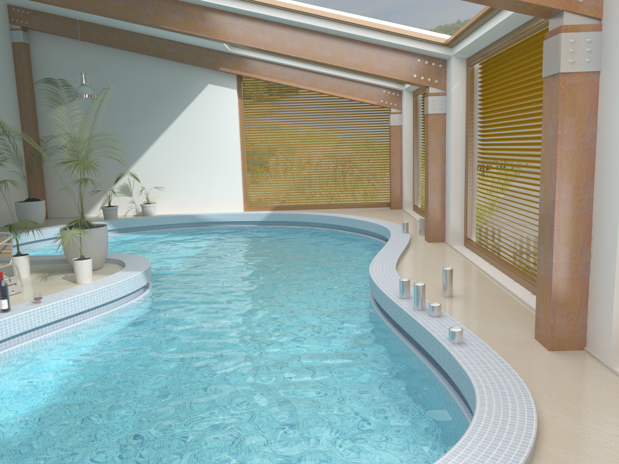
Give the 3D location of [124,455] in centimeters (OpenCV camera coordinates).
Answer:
(-122, 147, 352)

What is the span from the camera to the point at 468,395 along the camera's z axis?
3793 mm

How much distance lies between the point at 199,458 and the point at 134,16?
25.2ft

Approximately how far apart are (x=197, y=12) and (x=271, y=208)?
6724 mm

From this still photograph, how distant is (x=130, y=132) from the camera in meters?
14.4

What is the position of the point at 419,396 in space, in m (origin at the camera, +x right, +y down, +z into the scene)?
(0.87, 1.29, 4.21)

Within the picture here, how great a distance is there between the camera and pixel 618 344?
3962 millimetres

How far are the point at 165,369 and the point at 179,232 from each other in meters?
8.50

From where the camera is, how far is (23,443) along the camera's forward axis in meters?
3.70

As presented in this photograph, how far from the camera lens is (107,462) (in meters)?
3.45

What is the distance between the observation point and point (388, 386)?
4392mm

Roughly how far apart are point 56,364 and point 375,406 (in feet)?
10.1

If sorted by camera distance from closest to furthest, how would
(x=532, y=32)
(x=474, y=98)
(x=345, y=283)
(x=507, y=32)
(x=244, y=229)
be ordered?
(x=532, y=32)
(x=507, y=32)
(x=345, y=283)
(x=474, y=98)
(x=244, y=229)

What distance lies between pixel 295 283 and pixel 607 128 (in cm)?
482

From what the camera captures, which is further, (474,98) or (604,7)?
(474,98)

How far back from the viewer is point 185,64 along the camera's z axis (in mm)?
14094

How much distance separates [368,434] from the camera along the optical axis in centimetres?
368

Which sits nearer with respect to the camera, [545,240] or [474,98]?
[545,240]

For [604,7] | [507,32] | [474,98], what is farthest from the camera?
[474,98]

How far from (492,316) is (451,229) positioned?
3.76 meters

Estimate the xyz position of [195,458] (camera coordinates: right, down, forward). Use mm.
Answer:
(-736, 1461, 3461)

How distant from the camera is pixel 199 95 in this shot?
1421cm

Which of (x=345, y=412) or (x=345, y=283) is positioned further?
(x=345, y=283)
